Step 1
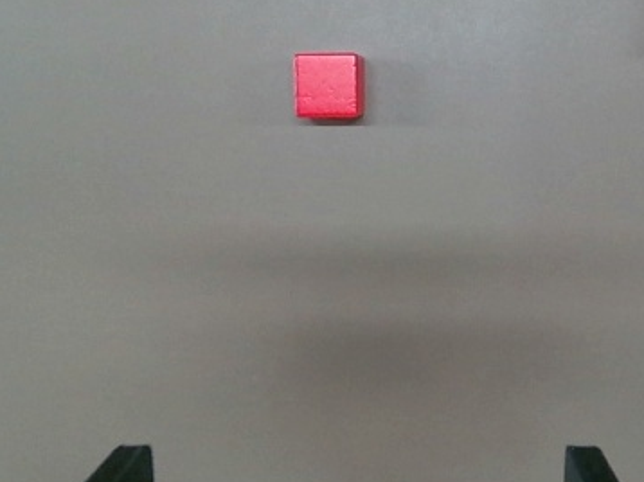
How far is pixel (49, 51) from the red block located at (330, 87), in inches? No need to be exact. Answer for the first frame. 10 in.
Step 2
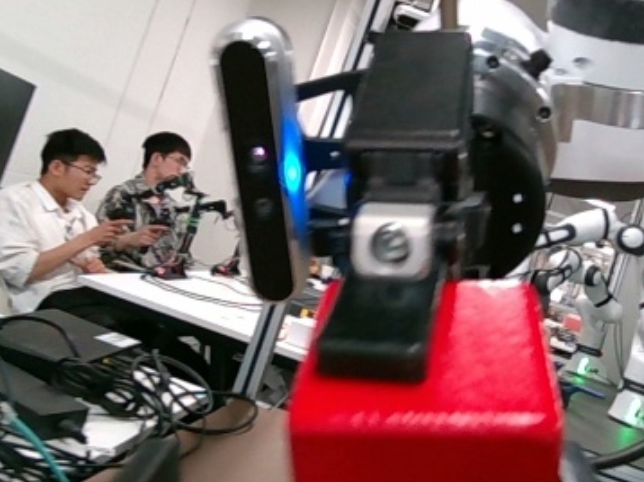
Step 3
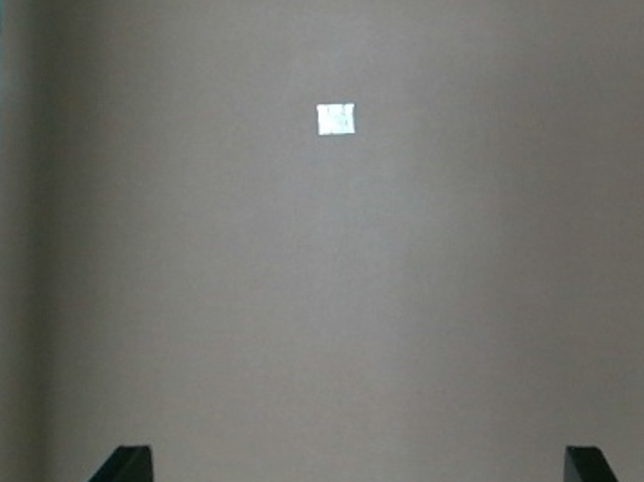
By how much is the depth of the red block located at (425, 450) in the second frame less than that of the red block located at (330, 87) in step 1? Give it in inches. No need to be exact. 16 in.
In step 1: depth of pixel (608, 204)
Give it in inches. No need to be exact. 22 in.
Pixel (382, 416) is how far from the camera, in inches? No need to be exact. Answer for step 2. 5 in.
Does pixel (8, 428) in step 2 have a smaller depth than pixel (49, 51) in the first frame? No.
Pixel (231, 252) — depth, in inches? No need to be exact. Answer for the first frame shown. 25 in.
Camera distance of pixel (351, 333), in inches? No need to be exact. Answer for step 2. 5 in.
